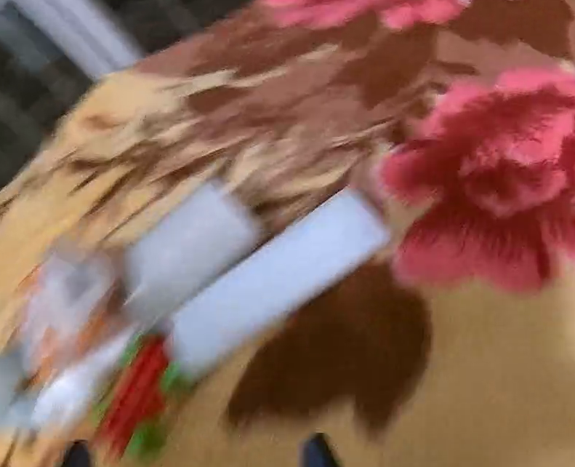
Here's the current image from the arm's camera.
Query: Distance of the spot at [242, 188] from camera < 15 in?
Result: yes
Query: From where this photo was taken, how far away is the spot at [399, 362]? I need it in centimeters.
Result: 18 cm
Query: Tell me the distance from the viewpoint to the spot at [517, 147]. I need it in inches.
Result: 9 in
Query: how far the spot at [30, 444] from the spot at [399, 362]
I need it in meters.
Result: 0.24 m
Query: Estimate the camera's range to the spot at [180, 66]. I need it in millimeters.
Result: 476 mm
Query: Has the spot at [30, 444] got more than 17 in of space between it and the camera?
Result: no
